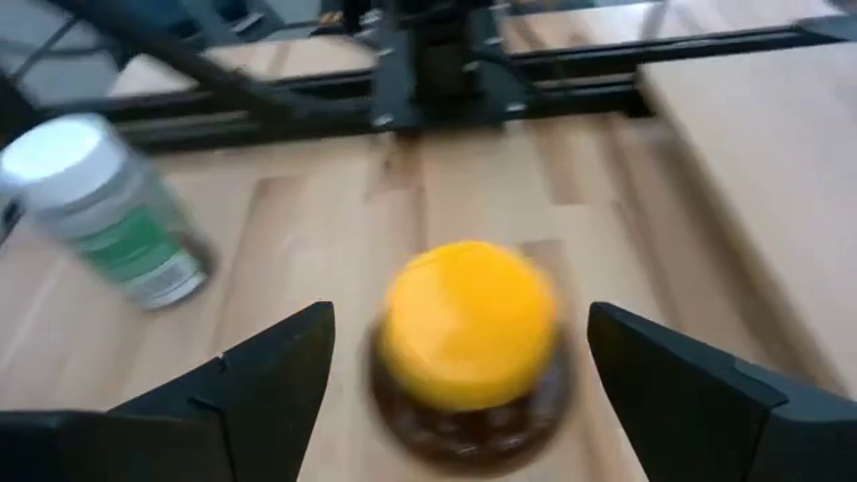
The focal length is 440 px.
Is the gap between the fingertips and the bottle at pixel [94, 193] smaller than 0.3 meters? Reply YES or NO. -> YES
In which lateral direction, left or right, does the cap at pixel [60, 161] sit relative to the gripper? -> left
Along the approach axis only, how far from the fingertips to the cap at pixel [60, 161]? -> 11.7 centimeters
